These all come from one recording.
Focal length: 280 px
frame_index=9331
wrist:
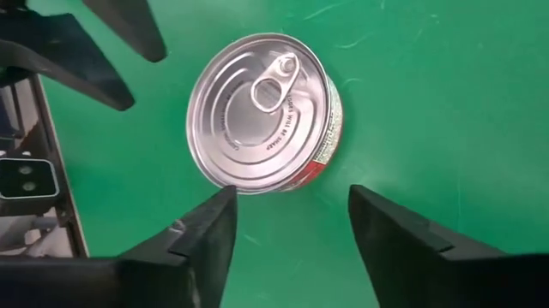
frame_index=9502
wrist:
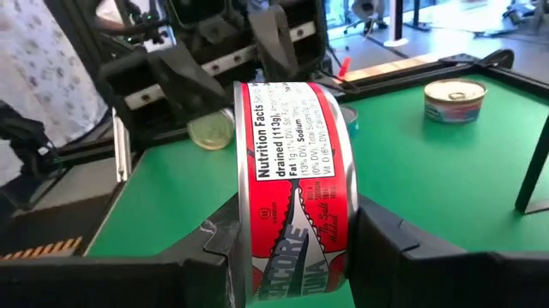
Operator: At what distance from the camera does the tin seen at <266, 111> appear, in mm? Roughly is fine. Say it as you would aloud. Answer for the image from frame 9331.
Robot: One hundred thirty-nine millimetres
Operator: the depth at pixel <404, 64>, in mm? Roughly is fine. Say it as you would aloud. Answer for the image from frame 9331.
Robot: One hundred forty-five millimetres
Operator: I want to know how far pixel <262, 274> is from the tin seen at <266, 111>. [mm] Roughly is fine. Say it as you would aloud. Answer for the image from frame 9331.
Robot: Ninety-seven millimetres
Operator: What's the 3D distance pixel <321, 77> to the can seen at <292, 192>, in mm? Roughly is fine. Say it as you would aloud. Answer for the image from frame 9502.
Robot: Five hundred ninety-five millimetres
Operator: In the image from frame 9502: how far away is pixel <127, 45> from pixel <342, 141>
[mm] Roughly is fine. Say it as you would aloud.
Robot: Five hundred twenty-four millimetres
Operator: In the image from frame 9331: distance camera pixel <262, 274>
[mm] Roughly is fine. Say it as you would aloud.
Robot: One hundred sixty-six millimetres
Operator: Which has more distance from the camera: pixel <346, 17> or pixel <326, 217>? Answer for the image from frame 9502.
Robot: Pixel <346, 17>
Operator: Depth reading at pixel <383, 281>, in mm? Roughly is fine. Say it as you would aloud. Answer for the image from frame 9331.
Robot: Eighty-one millimetres
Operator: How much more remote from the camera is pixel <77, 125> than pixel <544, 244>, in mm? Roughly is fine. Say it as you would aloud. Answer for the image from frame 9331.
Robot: One hundred sixty-six millimetres
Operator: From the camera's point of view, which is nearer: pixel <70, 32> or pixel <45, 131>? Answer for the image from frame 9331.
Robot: Pixel <70, 32>
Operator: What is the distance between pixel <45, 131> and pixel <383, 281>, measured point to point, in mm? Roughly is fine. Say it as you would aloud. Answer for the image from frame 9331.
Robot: Three hundred sixty-three millimetres
